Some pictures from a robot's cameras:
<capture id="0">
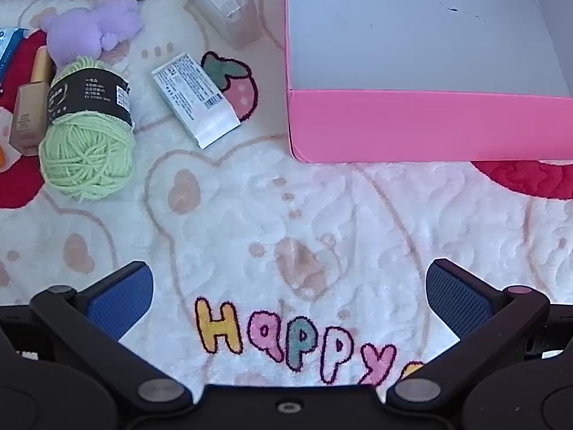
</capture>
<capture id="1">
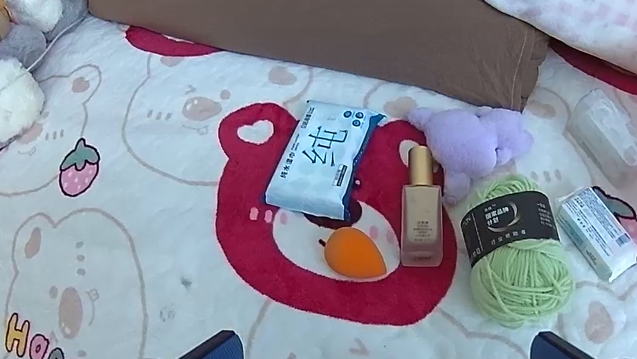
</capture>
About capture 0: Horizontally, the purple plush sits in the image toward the left.
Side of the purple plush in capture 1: right.
